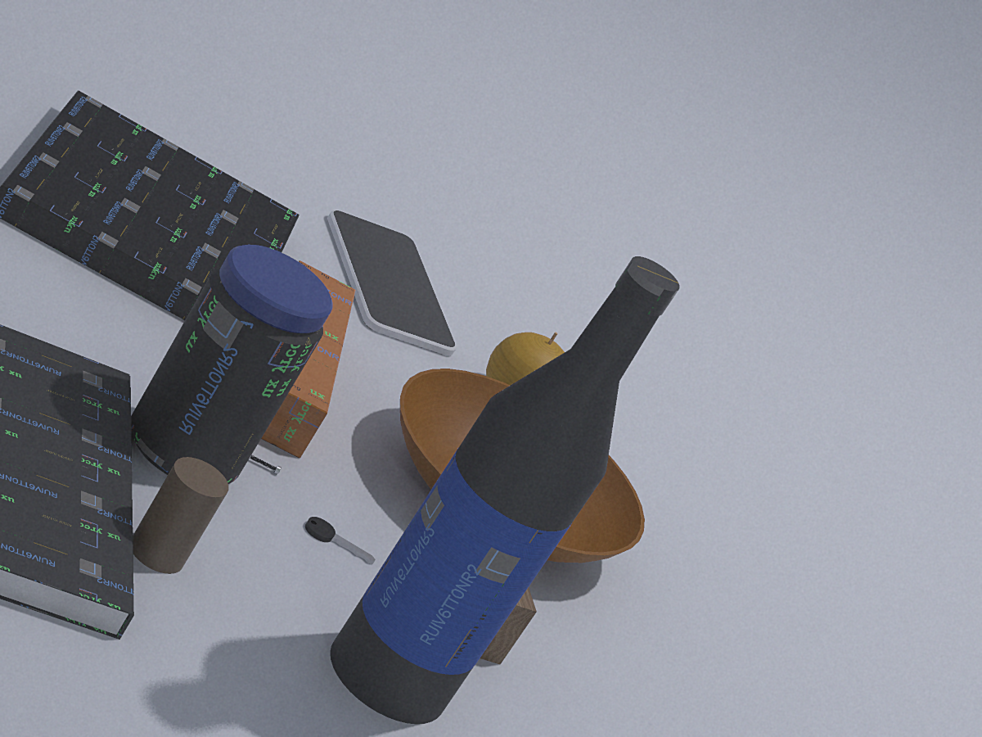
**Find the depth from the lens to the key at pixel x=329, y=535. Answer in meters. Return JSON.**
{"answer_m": 1.48}

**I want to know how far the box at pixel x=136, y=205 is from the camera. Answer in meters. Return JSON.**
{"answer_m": 1.66}

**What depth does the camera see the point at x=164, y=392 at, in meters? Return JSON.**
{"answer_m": 1.43}

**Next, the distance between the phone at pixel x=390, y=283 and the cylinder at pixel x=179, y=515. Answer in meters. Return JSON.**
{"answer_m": 0.50}

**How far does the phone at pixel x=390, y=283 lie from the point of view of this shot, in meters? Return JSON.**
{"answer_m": 1.80}

